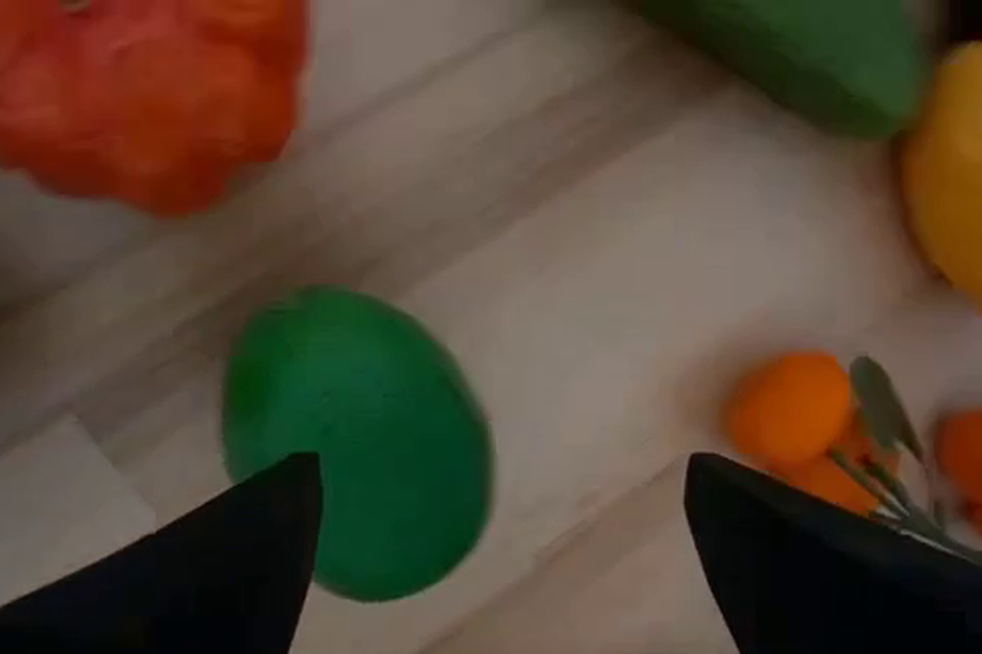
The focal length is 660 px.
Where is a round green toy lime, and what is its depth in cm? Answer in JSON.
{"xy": [347, 391], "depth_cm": 14.9}
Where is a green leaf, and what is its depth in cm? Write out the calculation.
Pixel: (885, 418)
Edge pixels: (858, 357), (898, 444)
Span in the image = √((898 - 858)² + (444 - 357)²) = 96 px
Physical span ≈ 3.3 cm
Distance from the camera = focal length · physical span / span in the image = 660 · 3.3 / 96 = 22.7 cm
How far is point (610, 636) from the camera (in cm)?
25.9
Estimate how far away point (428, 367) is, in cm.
15.9
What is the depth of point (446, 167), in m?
0.20
